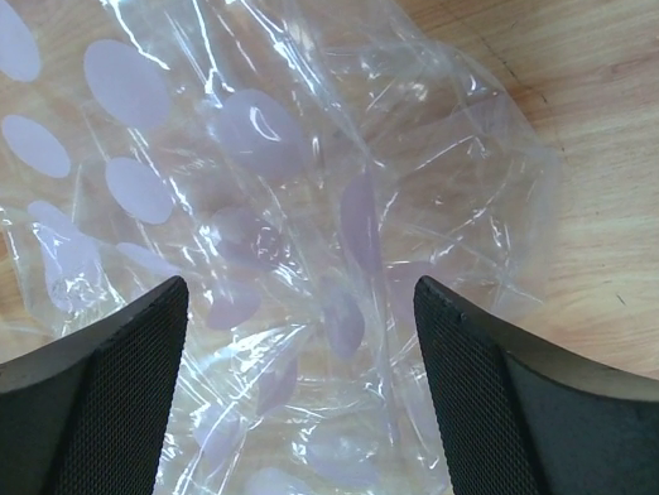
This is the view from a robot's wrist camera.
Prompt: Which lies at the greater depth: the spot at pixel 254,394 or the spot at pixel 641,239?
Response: spot at pixel 254,394

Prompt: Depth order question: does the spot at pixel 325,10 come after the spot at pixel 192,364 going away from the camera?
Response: No.

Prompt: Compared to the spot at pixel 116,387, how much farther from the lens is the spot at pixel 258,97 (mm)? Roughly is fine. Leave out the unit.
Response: 91

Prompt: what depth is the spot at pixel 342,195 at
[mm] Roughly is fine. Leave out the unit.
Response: 190

